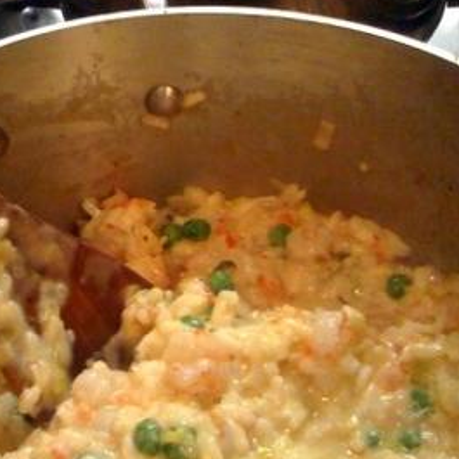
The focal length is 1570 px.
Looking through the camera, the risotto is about 50.2 cm away.
